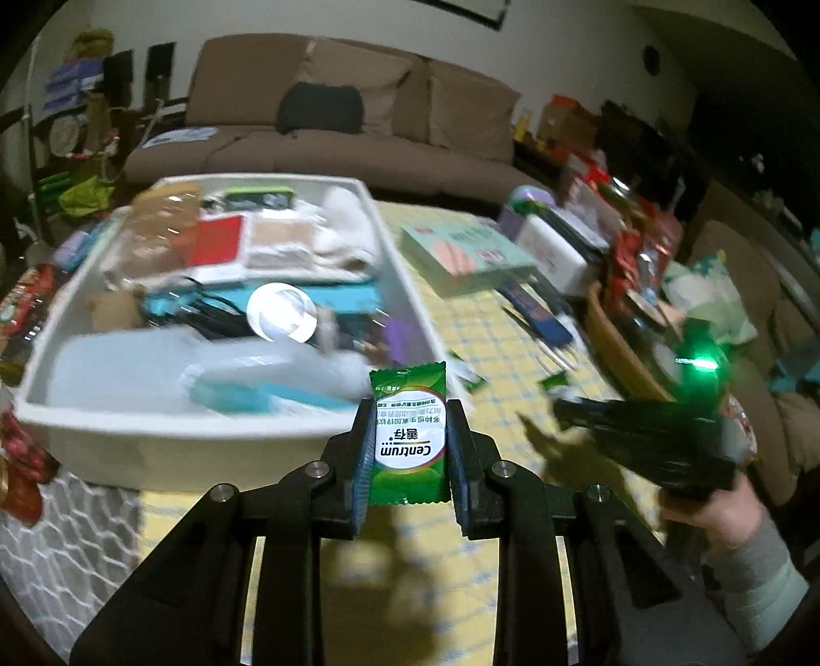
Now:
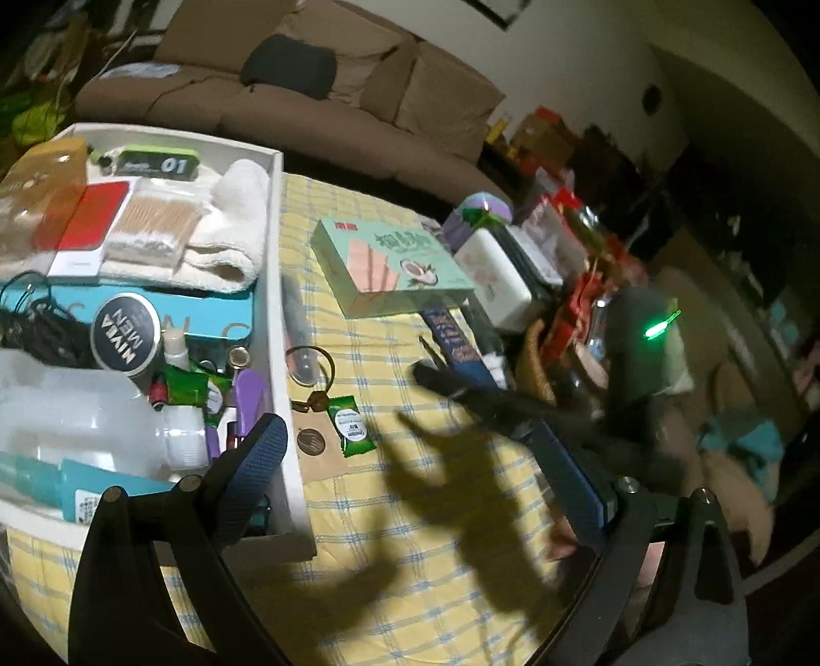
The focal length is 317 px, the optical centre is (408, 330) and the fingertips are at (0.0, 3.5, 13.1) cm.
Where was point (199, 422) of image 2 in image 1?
[363, 360]
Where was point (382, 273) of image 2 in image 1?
[463, 259]
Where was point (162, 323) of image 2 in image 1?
[314, 304]
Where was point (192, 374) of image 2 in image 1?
[341, 337]
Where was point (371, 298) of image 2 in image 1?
[459, 280]
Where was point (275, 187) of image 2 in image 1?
[369, 203]
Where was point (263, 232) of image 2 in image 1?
[373, 235]
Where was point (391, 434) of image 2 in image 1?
[497, 376]
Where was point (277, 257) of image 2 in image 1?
[393, 250]
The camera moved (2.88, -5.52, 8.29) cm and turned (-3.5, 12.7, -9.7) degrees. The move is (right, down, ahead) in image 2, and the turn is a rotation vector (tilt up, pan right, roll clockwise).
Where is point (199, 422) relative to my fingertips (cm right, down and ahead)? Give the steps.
Same point in image 1: (363, 360)
Lens distortion: too large to triangulate
Depth by eye ~ 14.6 cm
Right of the camera ~ -11.9 cm
Down from the camera ~ 5.3 cm
From the fingertips = (right, down, depth) - fingertips = (-11.9, 5.3, 14.6) - (0.0, 3.5, 13.1) = (-11.9, 1.8, 1.5) cm
Between the fingers? no
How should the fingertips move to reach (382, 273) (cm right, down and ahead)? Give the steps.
Same point in image 1: (463, 259)
Lens distortion: small
Corrected for the turn = (463, 259) rotated by (3.5, -12.7, 9.7) degrees = (406, 244)
Disparity in y = 244 - 273 = -29 px
Pixels from centre = 244 - 330 = -86 px
Depth = (focal length * move down - pixels from centre * move ahead) / disparity = (317 * (-5.52) - (-86) * 8.29) / (-29) = (-1749.84 - (-712.94)) / (-29) = -1036.9 / (-29) = 35.8 cm
Right of the camera ~ -3.0 cm
Down from the camera ~ -6.6 cm
From the fingertips = (right, down, depth) - fingertips = (-3.0, -6.6, 35.8) - (0.0, 3.5, 13.1) = (-3.0, -10.1, 22.7) cm
Between the fingers? no
